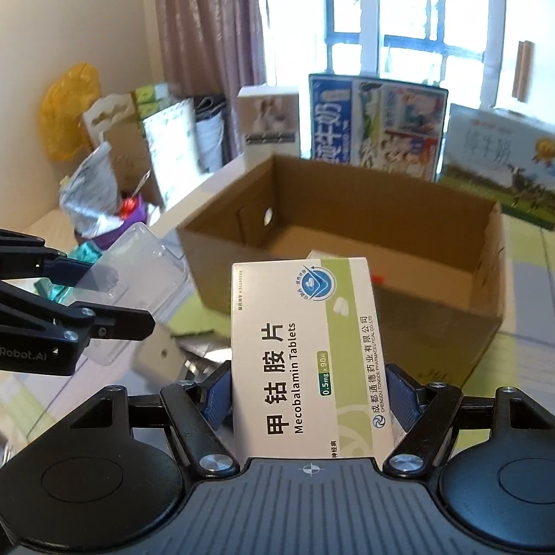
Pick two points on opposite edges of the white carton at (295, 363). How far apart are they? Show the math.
Real size ≈ 6.1 cm
Endpoints: (232, 366), (383, 360)
Size in pixels = √((383 - 232)² + (366 - 360)²) = 151 px
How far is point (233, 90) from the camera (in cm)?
141.6
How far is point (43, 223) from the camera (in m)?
1.16
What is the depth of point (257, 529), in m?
0.04
